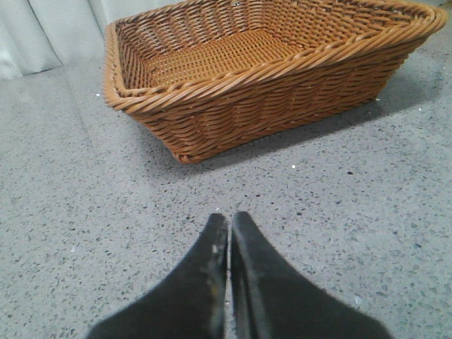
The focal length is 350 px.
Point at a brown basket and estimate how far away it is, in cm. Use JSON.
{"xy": [179, 86], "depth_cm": 19.9}
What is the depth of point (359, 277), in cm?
15.5
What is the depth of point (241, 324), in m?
0.083
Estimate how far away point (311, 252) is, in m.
0.171
